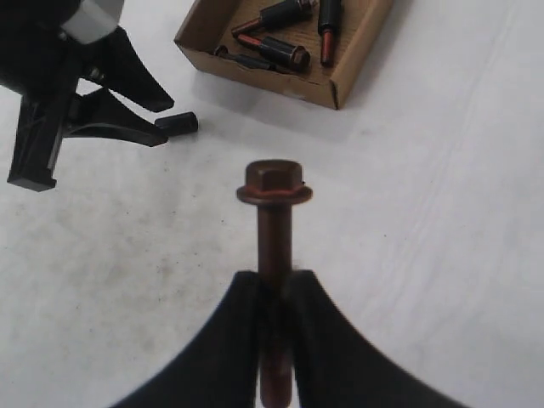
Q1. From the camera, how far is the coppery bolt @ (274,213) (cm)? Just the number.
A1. 10.6

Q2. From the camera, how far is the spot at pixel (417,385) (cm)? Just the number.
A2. 6.5

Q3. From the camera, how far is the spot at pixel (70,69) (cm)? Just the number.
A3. 25.5

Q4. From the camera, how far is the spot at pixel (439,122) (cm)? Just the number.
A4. 30.4

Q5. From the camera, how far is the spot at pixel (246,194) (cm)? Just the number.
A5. 10.7

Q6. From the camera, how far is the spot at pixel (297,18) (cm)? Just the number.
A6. 36.7

